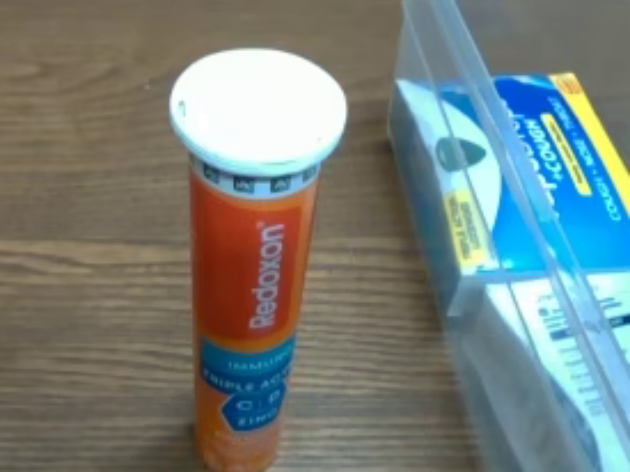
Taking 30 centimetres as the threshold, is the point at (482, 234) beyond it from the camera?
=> No.
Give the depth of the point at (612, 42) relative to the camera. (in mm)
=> Depth: 356 millimetres.
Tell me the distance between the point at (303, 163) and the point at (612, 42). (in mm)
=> 276 millimetres or so.
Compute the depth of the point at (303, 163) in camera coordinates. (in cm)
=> I'd say 13.3 centimetres.
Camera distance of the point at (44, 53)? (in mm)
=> Its depth is about 377 millimetres.
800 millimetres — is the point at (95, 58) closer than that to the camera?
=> Yes.
